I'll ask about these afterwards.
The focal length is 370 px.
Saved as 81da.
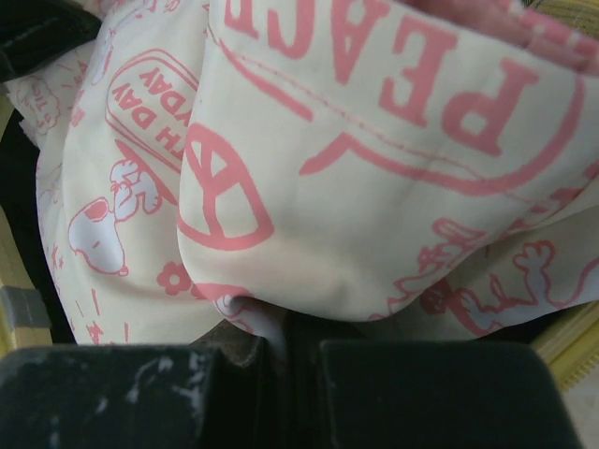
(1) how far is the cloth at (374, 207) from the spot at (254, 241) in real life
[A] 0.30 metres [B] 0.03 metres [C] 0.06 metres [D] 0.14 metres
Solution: B
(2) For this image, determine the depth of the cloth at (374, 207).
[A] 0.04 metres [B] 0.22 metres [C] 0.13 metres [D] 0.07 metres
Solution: D
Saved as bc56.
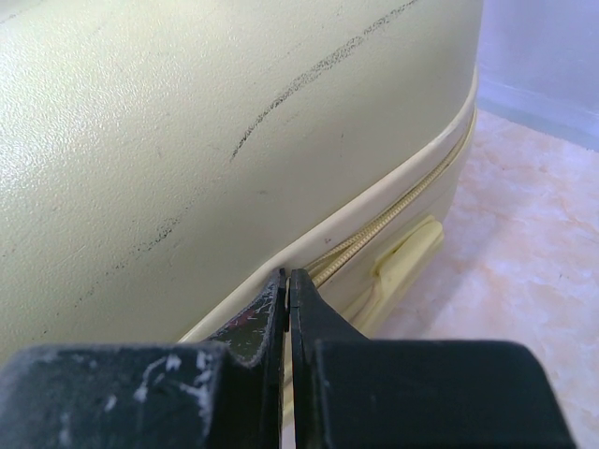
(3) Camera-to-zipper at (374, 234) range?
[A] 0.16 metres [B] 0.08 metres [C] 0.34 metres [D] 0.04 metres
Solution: A
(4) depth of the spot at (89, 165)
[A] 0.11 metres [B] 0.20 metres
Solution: A
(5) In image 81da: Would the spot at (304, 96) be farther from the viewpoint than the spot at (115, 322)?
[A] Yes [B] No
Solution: B
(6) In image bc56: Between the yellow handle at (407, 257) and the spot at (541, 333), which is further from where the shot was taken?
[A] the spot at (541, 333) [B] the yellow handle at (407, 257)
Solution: A
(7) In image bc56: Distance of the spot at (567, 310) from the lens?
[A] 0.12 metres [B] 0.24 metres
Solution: B
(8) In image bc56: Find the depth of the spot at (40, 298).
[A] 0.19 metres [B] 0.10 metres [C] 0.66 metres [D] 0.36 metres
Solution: B
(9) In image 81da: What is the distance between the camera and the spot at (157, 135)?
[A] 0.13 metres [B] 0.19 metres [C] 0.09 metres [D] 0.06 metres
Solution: A
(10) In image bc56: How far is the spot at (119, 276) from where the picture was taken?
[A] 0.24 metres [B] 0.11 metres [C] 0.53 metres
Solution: B
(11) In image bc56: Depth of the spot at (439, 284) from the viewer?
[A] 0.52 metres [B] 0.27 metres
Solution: B
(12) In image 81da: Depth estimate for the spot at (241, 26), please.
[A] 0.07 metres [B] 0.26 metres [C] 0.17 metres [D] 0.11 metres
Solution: A
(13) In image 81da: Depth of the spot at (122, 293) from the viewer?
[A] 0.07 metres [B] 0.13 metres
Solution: B
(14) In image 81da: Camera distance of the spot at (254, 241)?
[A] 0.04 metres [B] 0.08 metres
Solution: B
